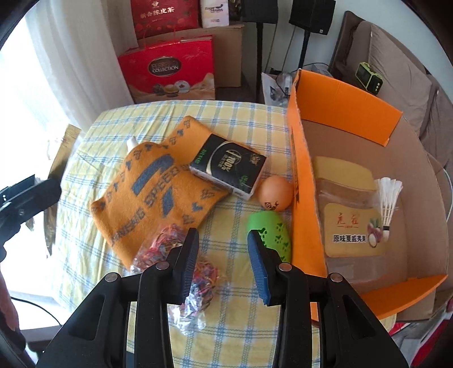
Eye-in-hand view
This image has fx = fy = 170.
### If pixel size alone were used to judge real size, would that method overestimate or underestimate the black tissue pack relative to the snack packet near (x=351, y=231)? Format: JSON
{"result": "underestimate"}

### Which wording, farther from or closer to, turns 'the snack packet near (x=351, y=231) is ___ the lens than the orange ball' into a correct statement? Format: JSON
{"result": "closer to"}

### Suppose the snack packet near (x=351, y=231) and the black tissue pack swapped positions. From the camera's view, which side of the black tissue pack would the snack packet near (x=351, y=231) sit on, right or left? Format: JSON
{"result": "left"}

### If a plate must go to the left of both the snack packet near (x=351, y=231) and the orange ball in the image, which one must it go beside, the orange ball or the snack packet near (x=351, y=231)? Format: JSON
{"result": "the orange ball"}

